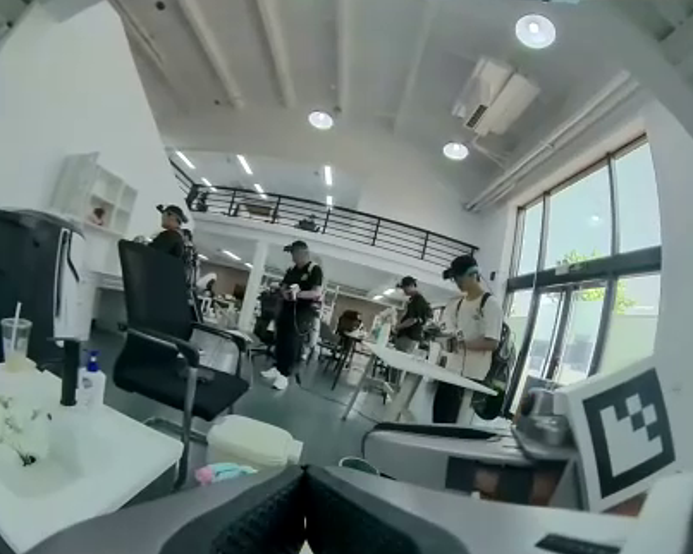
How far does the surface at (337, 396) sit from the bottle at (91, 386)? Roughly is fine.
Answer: Around 2.6 m, point to point.
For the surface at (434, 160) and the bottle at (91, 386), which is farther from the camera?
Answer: Looks like the surface at (434, 160).
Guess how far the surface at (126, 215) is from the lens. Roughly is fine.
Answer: It's 2.5 m away.
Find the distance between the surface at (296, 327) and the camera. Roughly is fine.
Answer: Its depth is about 2.5 m.
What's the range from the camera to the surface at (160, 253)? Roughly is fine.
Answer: That's 1.0 m.
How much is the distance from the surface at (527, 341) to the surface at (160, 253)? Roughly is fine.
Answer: ~5.3 m
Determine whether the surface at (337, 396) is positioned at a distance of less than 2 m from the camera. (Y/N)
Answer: N
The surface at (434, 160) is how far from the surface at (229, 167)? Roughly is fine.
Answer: Best guess: 5.2 m.
